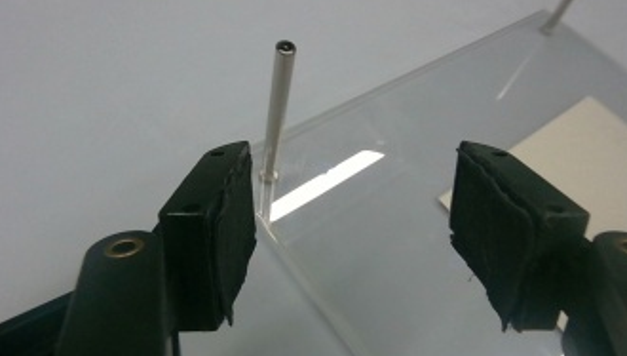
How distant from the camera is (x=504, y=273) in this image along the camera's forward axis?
0.274ft

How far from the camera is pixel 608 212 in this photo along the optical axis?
7.49 inches

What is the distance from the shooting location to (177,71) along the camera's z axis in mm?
207

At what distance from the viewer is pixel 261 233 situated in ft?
0.533

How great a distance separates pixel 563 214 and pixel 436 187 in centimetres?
11.3

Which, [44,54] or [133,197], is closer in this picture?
[133,197]

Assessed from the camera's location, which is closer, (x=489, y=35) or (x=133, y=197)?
(x=133, y=197)

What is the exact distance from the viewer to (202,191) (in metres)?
0.082

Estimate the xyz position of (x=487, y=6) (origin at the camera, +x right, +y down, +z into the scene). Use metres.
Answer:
(0.118, -0.116, 0.279)

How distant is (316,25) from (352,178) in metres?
0.107

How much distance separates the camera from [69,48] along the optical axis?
207 millimetres

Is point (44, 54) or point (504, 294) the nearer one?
point (504, 294)

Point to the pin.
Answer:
(276,107)

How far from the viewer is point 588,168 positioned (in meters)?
0.204

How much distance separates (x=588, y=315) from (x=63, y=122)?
0.197m

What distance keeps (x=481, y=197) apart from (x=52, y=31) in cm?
22.1

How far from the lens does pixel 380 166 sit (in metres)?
0.188

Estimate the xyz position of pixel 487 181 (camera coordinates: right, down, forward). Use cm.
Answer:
(3.9, 0.1, 9.0)
